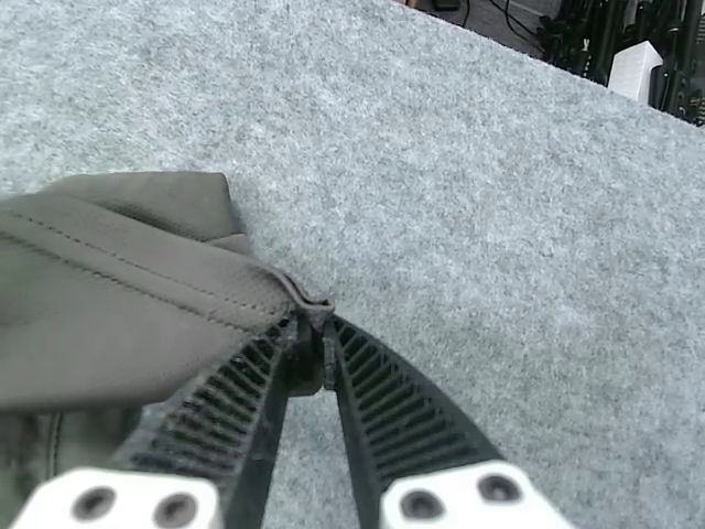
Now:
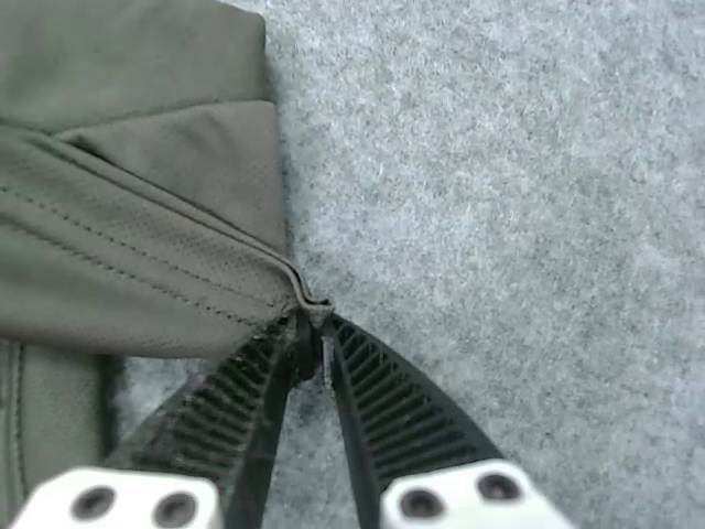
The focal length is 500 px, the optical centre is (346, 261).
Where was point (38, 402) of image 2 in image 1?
hidden
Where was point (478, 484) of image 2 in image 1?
on the gripper
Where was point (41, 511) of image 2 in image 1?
on the gripper
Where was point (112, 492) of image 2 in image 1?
on the gripper
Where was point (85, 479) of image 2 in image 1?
on the gripper
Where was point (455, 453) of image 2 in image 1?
on the gripper
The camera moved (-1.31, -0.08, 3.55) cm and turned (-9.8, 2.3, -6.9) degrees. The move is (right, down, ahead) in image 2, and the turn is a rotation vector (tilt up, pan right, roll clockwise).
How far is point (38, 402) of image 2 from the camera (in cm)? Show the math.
In image 1: hidden, so can't triangulate
Depth by eye ≈ 14.3 cm
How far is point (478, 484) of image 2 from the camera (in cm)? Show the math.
In image 1: it moves with the camera, so can't triangulate
Depth by eye ≈ 7.8 cm
